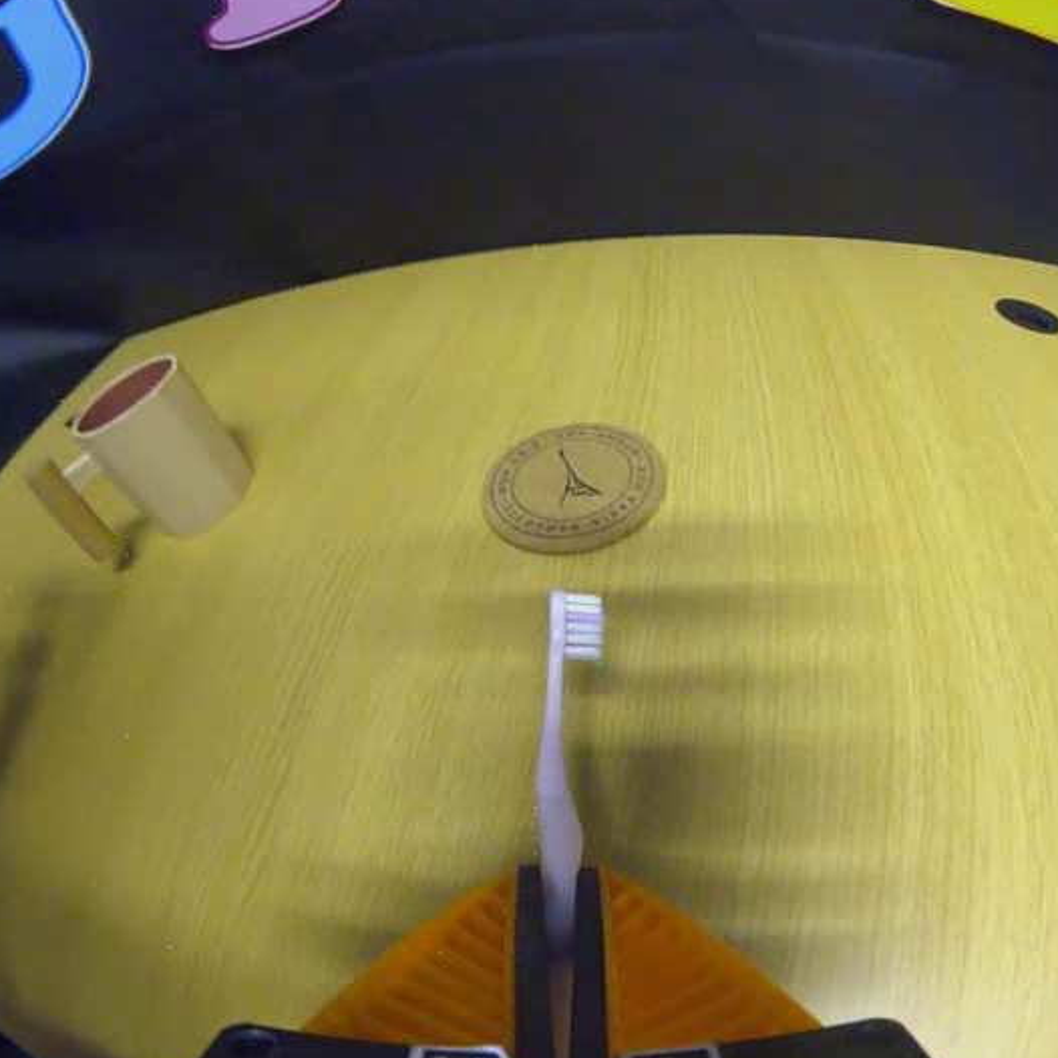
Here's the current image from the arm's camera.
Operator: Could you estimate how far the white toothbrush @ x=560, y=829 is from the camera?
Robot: 14.8 centimetres
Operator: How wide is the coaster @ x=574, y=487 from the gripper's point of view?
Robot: 9.4 centimetres
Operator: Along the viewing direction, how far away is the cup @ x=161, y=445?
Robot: 31.4 centimetres
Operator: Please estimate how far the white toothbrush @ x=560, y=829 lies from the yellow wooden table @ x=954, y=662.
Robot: 19.2 centimetres
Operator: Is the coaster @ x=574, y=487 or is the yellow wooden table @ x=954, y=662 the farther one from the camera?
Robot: The coaster
